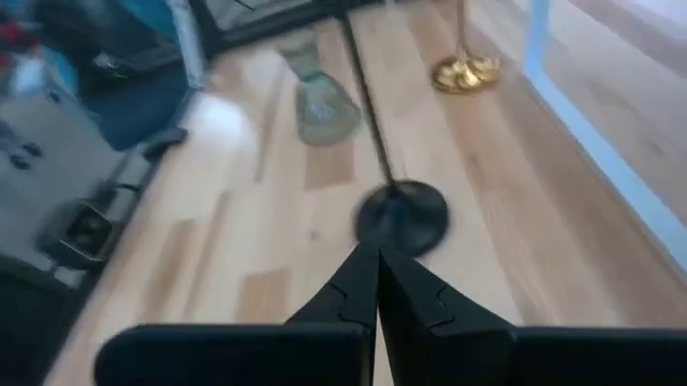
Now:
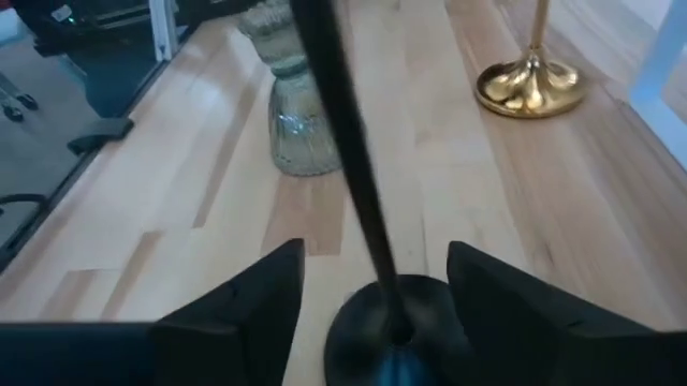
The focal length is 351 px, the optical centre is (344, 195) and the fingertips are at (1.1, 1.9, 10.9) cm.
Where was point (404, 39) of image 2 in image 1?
[381, 51]
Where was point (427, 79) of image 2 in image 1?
[399, 77]
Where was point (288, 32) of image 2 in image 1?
[309, 52]
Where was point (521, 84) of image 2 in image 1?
[459, 71]
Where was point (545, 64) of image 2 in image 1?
[471, 56]
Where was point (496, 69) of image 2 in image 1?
[443, 64]
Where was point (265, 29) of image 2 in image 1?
[296, 50]
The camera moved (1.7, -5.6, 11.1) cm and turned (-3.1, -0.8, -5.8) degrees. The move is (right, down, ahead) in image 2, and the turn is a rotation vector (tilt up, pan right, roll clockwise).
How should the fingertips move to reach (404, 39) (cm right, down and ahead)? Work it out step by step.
Match in image 1: (381, 51)
Lens distortion: small
With the camera's turn undone = (381, 51) rotated by (3.1, 0.8, 5.8) degrees = (403, 33)
Parallax in y = 33 - 39 = -6 px, too small to triangulate
Depth by eye ≈ 32.0 cm
Right of the camera = (x - centre x) · depth / focal length = (404 - 344) · 32.0 / 351 = 5.5 cm
Down from the camera = (y - centre y) · depth / focal length = (39 - 195) · 32.0 / 351 = -14.2 cm
From the fingertips = (right, down, depth) - fingertips = (5.5, -14.2, 32.0) - (1.1, 1.9, 10.9) = (4.4, -16.1, 21.1) cm
Between the fingers? no
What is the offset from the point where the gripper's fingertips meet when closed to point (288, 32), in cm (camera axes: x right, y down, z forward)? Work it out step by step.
Match in image 1: (309, 52)
Lens distortion: small
With the camera's turn undone = (309, 52) rotated by (3.1, 0.8, 5.8) degrees = (329, 27)
Parallax in x = 329 - 288 = 41 px
Pixels from centre = 329 - 344 = -15 px
Depth = (focal length · move right - pixels from centre · move ahead) / parallax = (351 · 1.7 - (-15) · 11.1) / 41 = (596.7 - (-166.5)) / 41 = 763.2 / 41 = 18.6 cm
Right of the camera = (x - centre x) · depth / focal length = (288 - 344) · 18.6 / 351 = -3.0 cm
Down from the camera = (y - centre y) · depth / focal length = (32 - 195) · 18.6 / 351 = -8.6 cm
From the fingertips = (right, down, depth) - fingertips = (-3.0, -8.6, 18.6) - (1.1, 1.9, 10.9) = (-4.1, -10.5, 7.7) cm
Between the fingers? no
